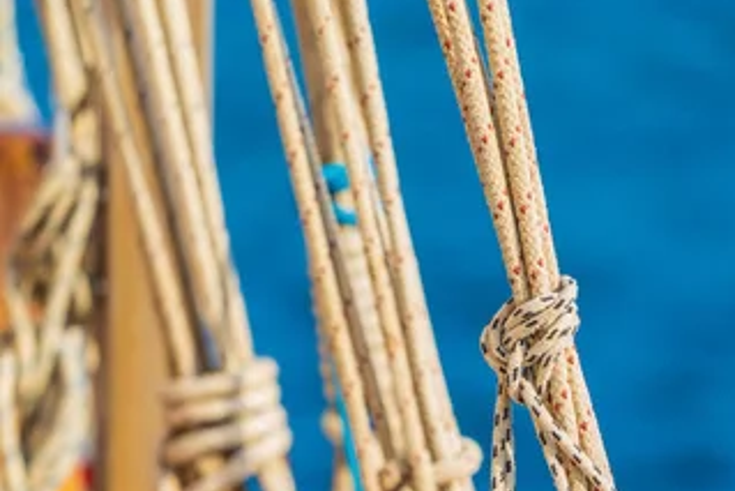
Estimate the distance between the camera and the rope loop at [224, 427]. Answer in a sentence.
The rope loop at [224, 427] sits about 1.95 metres away.
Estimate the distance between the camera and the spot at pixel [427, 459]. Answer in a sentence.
The spot at pixel [427, 459] sits about 1.72 metres away.
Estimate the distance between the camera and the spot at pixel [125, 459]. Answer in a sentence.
The spot at pixel [125, 459] sits about 2.16 metres away.
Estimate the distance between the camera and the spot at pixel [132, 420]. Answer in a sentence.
The spot at pixel [132, 420] sits about 2.15 metres away.
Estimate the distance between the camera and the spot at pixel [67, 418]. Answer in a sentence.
The spot at pixel [67, 418] sits about 2.06 metres away.
